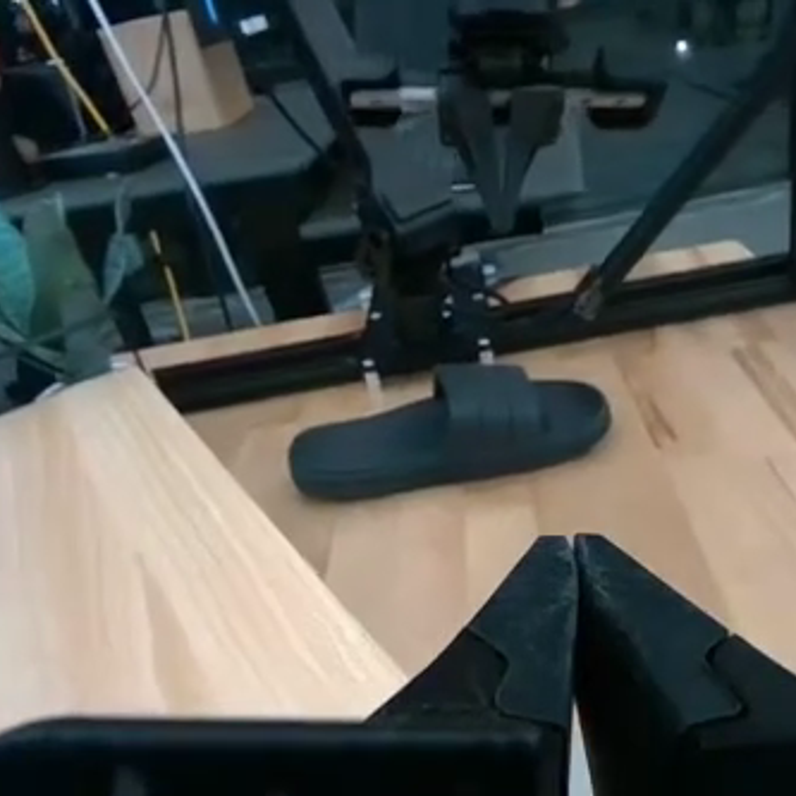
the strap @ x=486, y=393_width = 0.065 m
